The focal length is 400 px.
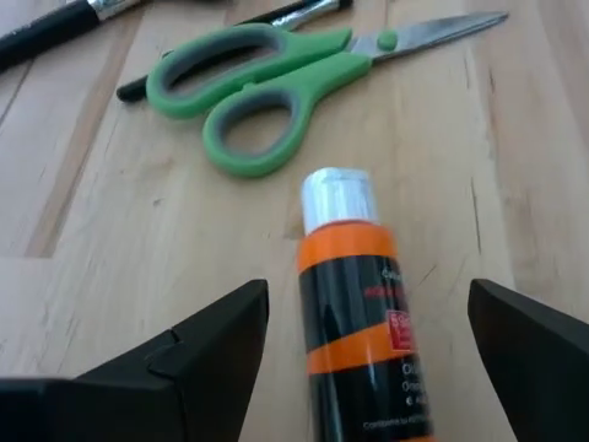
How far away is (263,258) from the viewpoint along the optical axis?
0.15 m

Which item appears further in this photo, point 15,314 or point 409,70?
point 409,70

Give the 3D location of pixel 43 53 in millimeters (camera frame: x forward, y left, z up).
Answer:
(210, 124, 83)

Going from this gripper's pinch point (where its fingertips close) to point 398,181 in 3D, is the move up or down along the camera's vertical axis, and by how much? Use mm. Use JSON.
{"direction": "up", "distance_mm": 37}

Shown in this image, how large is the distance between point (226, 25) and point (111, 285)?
0.479 ft

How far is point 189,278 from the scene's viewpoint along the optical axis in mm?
151

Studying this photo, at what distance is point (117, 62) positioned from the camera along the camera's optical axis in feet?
0.67

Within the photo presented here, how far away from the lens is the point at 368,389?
0.10 metres

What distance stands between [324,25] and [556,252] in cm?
16.1

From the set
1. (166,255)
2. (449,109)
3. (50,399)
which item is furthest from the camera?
(449,109)

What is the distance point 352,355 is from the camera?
0.10 meters

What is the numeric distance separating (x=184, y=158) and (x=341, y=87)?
0.265ft

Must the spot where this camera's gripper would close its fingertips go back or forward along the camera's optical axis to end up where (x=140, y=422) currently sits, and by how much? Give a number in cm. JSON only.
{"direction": "back", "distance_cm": 5.7}

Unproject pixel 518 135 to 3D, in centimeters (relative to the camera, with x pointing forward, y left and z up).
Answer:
(17.5, -10.4, 4.0)

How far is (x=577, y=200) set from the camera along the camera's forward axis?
157 mm

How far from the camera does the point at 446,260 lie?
148 millimetres

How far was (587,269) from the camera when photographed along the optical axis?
14.3cm

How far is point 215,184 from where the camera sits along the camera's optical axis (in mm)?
169

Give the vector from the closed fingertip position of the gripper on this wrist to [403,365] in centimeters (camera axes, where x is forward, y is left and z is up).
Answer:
(-0.5, -0.8, -1.8)

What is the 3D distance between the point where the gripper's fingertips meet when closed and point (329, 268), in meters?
0.02

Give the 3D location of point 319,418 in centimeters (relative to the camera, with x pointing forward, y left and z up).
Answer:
(10.5, -0.7, -5.3)

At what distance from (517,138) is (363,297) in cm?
12.1

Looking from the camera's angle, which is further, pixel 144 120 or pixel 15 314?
pixel 144 120

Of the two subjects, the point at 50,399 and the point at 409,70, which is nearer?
the point at 50,399

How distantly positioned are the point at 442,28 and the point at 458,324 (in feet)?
0.52

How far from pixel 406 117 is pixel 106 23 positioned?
0.540 ft

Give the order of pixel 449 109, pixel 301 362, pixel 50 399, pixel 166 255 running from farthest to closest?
pixel 449 109, pixel 166 255, pixel 301 362, pixel 50 399
